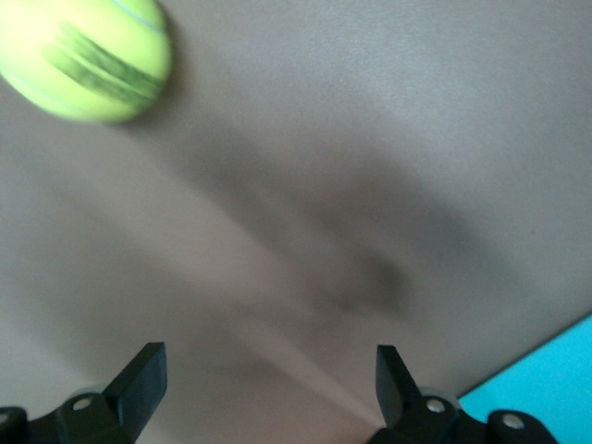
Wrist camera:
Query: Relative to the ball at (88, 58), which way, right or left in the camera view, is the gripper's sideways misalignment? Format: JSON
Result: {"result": "right"}
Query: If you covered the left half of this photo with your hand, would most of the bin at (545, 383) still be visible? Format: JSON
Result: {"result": "yes"}
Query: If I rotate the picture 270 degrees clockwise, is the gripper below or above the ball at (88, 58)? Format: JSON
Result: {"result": "above"}
